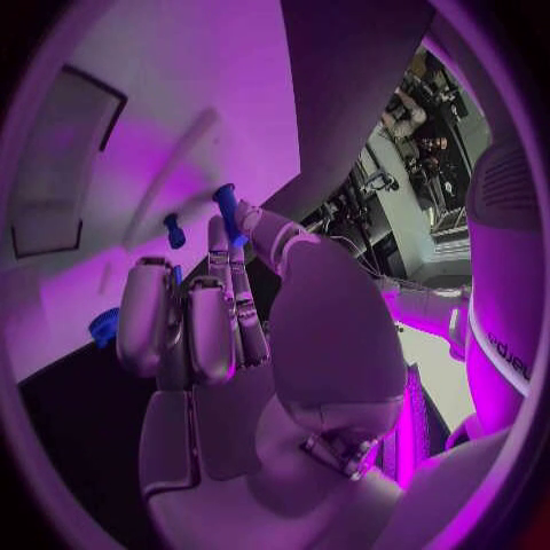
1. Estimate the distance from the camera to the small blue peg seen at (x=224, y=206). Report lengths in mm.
119 mm
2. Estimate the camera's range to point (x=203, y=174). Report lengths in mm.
98 mm
